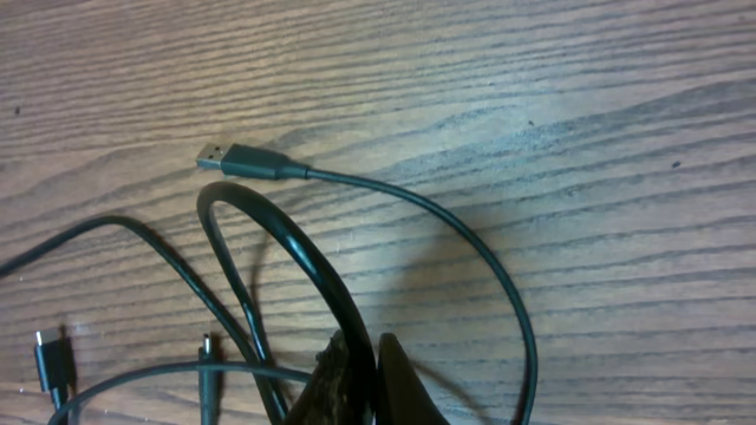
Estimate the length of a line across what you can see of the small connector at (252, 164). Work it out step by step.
Real size ≈ 1.4 cm
Endpoints: (251, 177), (254, 147)
Apparent size = √((254 - 251)² + (177 - 147)²) = 30 px
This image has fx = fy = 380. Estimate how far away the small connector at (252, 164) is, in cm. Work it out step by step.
Distance from the camera = focal length · real size / apparent size = 380 · 1.4 / 30 = 17.7 cm
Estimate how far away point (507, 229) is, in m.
0.15
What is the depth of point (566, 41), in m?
0.15
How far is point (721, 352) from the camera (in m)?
0.13
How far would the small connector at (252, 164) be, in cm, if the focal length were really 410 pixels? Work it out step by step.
Distance from the camera = focal length · real size / apparent size = 410 · 1.4 / 30 = 19.1 cm
